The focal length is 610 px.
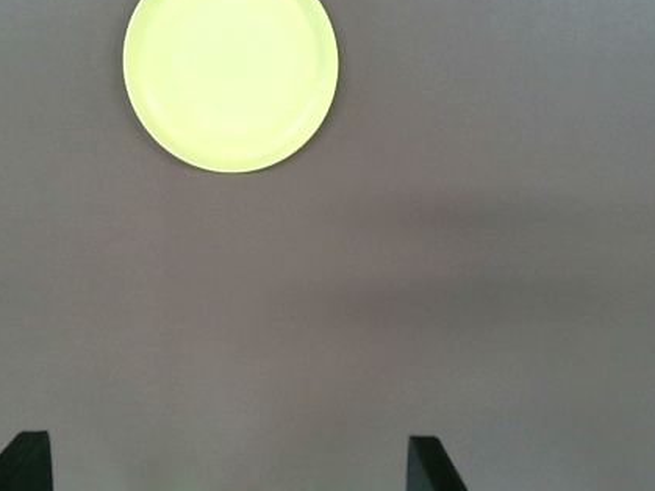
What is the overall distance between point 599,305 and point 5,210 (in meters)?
0.601

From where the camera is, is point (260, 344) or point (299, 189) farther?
point (260, 344)

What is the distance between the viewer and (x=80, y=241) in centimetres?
55.4

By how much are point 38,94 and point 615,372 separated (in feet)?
2.138

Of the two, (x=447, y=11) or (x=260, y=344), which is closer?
(x=447, y=11)

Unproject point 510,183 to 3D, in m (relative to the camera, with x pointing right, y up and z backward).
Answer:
(0.176, 0.060, -0.600)

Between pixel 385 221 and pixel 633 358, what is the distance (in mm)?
325

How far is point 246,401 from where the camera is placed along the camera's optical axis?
63.2cm

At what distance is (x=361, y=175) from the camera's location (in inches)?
22.64

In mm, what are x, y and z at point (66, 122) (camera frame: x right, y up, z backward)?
(-233, 110, -519)

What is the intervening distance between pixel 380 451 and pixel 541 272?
0.257 metres

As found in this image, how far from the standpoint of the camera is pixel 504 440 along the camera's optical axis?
694 mm

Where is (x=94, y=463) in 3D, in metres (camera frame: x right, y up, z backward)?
(-0.249, -0.233, -0.630)

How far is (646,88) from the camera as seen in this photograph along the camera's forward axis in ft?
1.933

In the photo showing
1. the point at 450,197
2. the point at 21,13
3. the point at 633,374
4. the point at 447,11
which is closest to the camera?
the point at 21,13

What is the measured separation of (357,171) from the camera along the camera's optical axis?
57.3 cm

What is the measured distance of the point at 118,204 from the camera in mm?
549

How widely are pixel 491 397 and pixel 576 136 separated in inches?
11.28

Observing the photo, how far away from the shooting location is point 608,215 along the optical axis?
62.5cm

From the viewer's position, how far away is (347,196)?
57.9 cm

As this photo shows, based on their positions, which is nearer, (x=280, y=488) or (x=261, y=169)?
(x=261, y=169)

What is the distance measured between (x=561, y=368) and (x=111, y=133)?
0.523m

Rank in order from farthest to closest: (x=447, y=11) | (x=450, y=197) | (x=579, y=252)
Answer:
(x=579, y=252), (x=450, y=197), (x=447, y=11)
